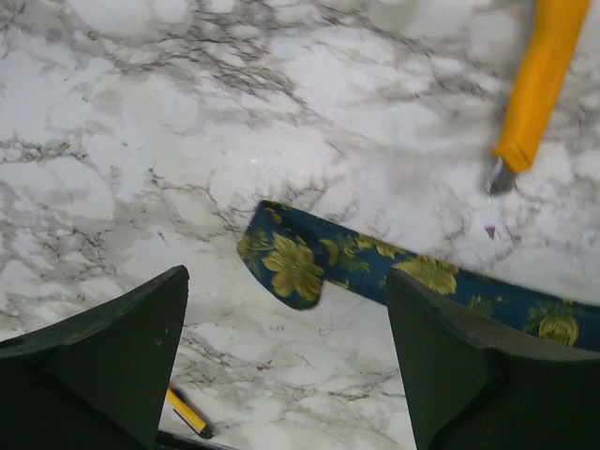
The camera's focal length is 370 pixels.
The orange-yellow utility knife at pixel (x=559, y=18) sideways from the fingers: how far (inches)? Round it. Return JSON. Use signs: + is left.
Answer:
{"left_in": -6}
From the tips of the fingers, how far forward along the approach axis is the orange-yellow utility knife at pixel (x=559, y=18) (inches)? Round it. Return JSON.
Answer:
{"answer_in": 6}
